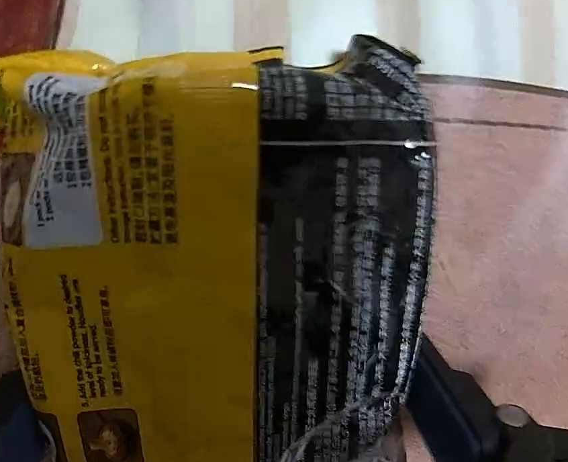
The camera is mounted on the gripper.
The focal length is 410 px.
Taking depth into account, the surface at (164, 336) and the surface at (367, 387) are forty-four millimetres apart.
Relative to the camera, the surface at (164, 336) sits at a depth of seventy-three millimetres.
In camera coordinates, the surface at (150, 315) has a depth of seventy-two millimetres.
Looking through the camera, the surface at (367, 387) is about eighty-two millimetres away.
From the look of it, the surface at (148, 353) is seventy-three millimetres from the camera.
